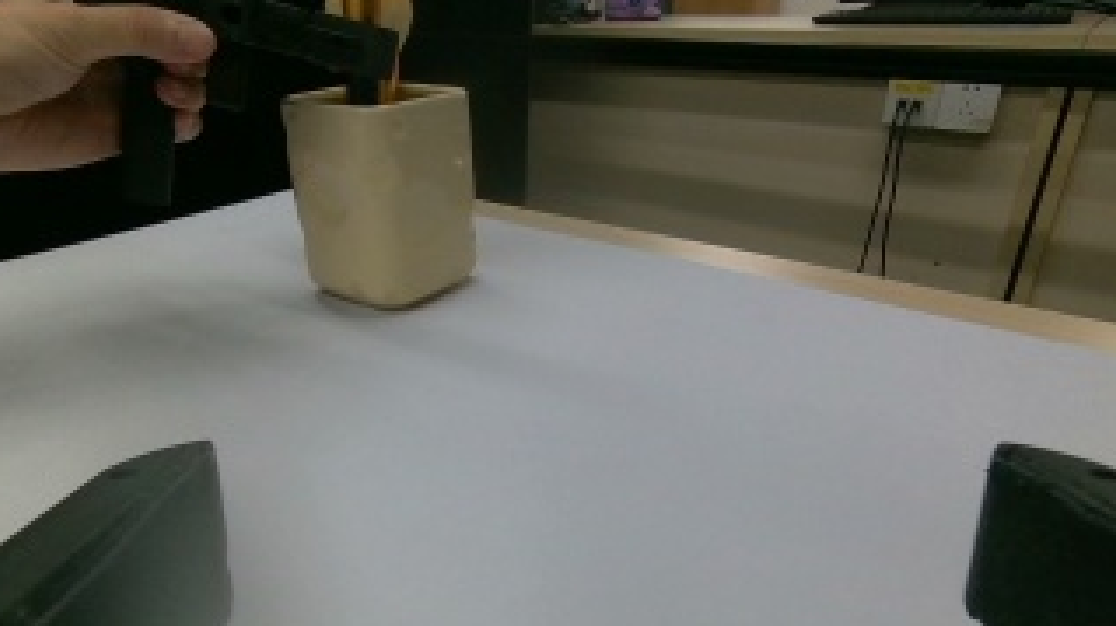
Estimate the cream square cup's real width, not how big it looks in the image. My estimate is 9.6 cm.
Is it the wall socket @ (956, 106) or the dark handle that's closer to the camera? The dark handle is closest.
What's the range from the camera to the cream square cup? 37.9 cm or so.
